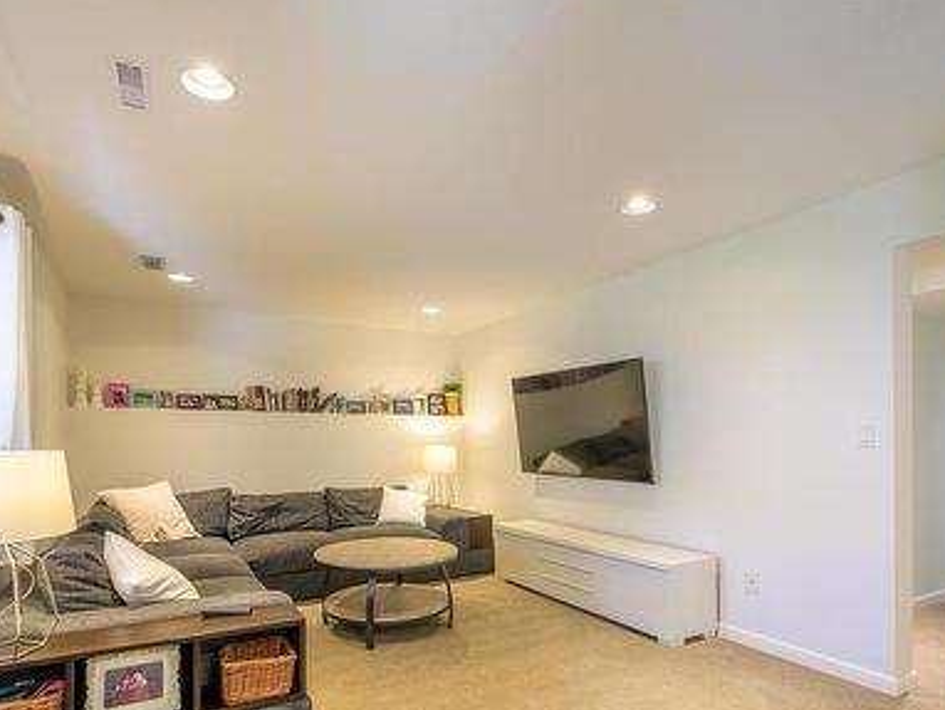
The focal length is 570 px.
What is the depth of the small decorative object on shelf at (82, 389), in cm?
452.0
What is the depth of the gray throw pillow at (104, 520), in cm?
389.1
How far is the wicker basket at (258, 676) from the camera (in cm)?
216.0
